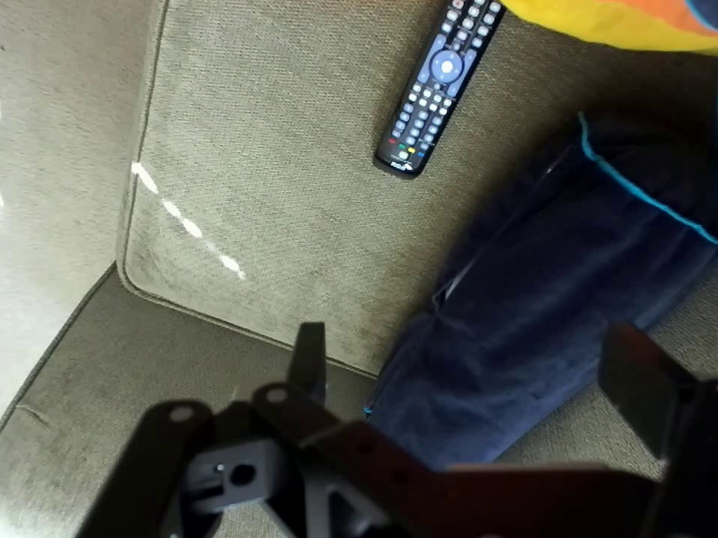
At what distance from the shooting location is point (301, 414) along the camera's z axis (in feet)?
0.36

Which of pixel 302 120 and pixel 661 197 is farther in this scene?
pixel 302 120

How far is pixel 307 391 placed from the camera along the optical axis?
12.6 centimetres

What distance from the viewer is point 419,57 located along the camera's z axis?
0.47 m

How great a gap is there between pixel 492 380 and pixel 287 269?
264 mm

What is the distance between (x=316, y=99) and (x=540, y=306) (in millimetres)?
275

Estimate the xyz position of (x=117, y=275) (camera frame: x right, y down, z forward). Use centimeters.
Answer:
(-30.5, 0.8, 69.4)

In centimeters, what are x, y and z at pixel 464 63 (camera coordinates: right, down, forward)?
(8.8, -17.3, 46.2)

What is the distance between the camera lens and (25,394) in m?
0.61

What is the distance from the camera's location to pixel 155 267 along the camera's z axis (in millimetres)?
660

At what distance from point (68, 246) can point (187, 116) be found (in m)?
0.87

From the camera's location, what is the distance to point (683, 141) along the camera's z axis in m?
0.42

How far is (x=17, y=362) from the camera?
60.97 inches

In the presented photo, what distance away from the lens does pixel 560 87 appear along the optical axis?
1.577 ft

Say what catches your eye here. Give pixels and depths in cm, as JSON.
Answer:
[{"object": "black remote control", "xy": [431, 104], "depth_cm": 48.1}]

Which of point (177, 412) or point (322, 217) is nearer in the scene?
point (177, 412)

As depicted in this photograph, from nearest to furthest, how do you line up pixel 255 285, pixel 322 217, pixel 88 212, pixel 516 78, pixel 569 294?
1. pixel 569 294
2. pixel 516 78
3. pixel 322 217
4. pixel 255 285
5. pixel 88 212

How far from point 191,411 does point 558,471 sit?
0.229 ft
